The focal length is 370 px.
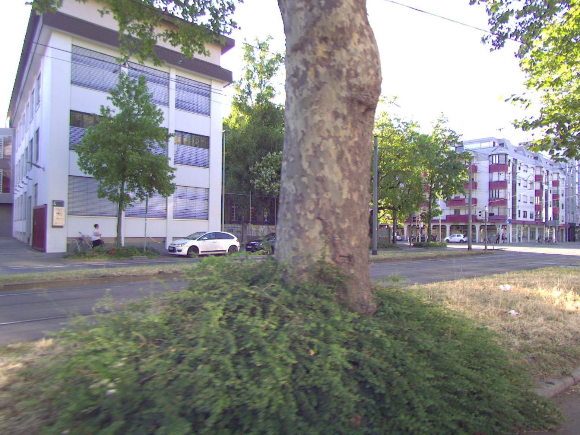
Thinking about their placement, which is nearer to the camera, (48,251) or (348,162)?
(348,162)

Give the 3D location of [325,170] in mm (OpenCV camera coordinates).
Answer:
(304, -382, 3129)

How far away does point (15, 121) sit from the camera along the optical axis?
3822cm

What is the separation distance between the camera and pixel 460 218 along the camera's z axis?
213 ft

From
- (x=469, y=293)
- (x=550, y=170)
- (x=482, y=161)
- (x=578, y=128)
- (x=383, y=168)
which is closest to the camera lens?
(x=469, y=293)

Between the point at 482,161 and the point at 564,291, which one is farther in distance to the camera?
the point at 482,161

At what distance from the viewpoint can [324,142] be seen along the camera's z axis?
3127 millimetres

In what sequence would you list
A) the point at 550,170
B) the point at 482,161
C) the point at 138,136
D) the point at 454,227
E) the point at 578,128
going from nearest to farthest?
the point at 578,128
the point at 138,136
the point at 482,161
the point at 454,227
the point at 550,170

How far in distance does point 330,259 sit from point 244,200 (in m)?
28.9

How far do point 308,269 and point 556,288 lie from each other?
6.84m

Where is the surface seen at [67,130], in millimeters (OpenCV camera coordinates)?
(-13036, -4886, 21407)

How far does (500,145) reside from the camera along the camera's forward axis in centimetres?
6389

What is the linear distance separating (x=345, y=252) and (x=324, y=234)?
227 millimetres

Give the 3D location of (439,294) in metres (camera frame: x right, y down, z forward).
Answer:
(2.78, 1.37, 6.83)

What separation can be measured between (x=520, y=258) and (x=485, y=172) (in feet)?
160

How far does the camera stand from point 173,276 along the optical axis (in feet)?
37.3

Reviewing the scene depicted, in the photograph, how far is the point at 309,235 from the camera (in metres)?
3.11

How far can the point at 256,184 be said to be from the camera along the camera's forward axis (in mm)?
28985

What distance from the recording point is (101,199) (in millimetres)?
22528

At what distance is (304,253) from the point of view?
311 centimetres

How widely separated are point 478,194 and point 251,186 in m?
48.8

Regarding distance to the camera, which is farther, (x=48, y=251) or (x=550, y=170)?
(x=550, y=170)

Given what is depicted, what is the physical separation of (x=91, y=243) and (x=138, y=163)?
5231 millimetres
